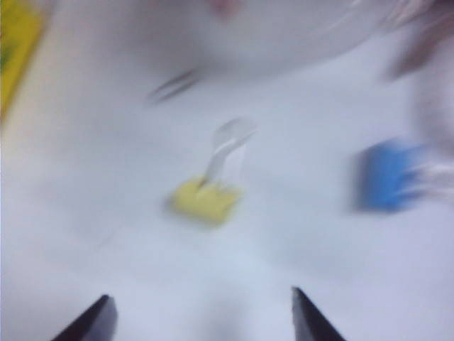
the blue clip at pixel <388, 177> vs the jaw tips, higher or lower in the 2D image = higher
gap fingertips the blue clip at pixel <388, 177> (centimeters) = 8.4
